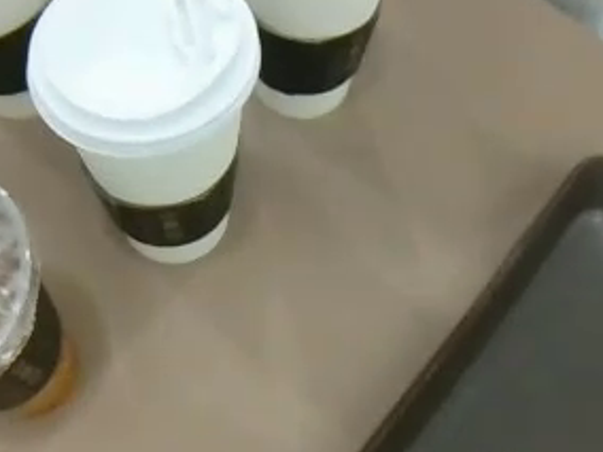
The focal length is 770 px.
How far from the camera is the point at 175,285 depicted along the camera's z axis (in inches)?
16.31

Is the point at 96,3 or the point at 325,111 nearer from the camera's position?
the point at 96,3

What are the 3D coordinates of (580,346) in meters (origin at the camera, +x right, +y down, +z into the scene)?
(0.157, 0.068, 0.410)

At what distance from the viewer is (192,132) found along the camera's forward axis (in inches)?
10.73

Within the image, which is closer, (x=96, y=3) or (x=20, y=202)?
(x=96, y=3)

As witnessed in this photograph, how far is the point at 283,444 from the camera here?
38.4cm

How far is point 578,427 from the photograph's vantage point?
0.392 m

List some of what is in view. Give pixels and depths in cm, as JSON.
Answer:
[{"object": "cups", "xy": [147, 94], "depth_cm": 26.8}]

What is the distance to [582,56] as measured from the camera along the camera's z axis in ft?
1.621

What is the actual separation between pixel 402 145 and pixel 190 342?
0.171 meters

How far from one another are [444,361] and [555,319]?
0.263ft

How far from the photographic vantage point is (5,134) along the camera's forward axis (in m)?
0.444

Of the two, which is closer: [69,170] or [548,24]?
[69,170]

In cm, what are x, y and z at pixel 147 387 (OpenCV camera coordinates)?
(-8.1, 8.4, 39.2)

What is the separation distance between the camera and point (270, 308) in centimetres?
41.2

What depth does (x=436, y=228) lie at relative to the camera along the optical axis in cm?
43.7

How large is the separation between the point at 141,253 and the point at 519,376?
0.218m

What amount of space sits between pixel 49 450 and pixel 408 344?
0.199 meters
